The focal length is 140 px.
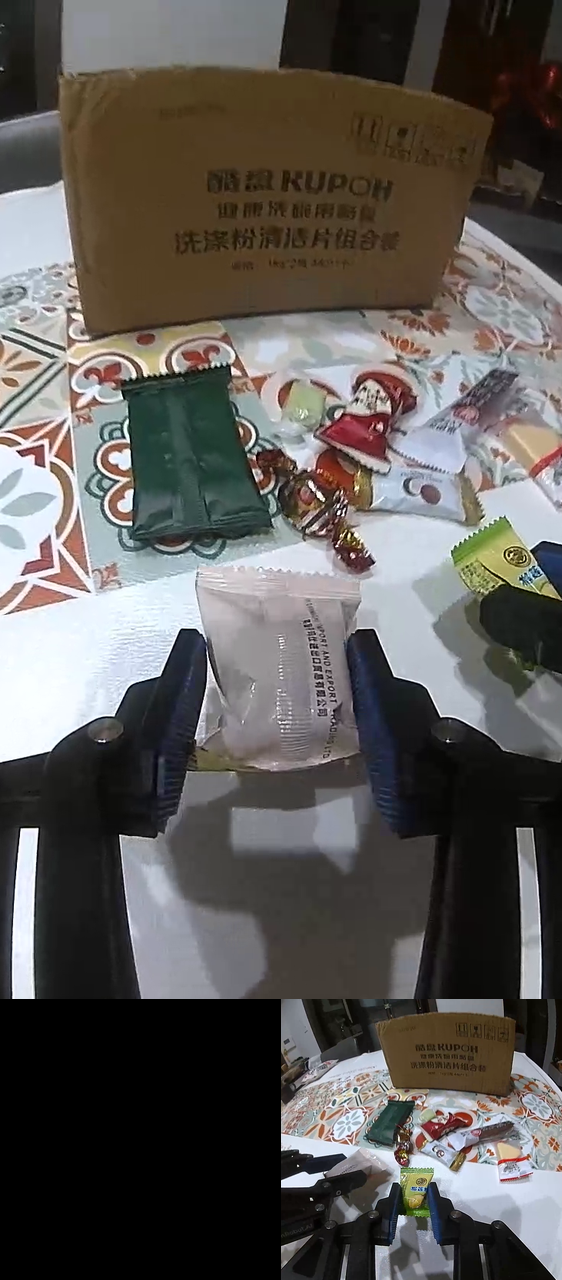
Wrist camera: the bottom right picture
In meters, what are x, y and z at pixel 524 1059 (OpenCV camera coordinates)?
(0.390, -0.305, 0.383)

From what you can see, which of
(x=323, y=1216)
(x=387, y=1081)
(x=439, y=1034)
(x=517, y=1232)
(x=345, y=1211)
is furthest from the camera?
(x=387, y=1081)

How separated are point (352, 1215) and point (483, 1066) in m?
0.287

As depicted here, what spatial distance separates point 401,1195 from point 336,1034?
3.163m

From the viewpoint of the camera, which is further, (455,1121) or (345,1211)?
(455,1121)

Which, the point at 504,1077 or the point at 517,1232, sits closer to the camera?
the point at 517,1232

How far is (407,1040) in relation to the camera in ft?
0.660

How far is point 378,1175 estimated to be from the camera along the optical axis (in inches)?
6.69

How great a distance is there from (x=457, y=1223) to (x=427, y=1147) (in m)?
0.115

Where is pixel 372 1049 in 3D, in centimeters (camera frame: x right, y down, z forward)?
(-56.0, -107.9, 141.0)

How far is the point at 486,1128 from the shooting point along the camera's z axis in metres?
0.169

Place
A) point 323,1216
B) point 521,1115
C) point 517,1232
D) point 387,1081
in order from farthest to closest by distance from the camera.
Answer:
1. point 387,1081
2. point 521,1115
3. point 517,1232
4. point 323,1216

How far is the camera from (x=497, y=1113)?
21.1cm

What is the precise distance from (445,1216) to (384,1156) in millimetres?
130

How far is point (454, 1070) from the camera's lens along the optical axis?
0.227 metres

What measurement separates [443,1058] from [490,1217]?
23.6 centimetres

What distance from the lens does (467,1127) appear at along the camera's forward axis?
20.0 cm

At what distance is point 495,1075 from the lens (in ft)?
0.683

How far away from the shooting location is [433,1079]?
254 mm

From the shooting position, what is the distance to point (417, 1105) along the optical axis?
0.248 metres

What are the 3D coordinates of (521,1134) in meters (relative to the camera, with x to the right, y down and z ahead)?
(0.148, -0.009, 0.178)

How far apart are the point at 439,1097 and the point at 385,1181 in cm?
17.4

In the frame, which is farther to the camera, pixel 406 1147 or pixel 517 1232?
pixel 406 1147
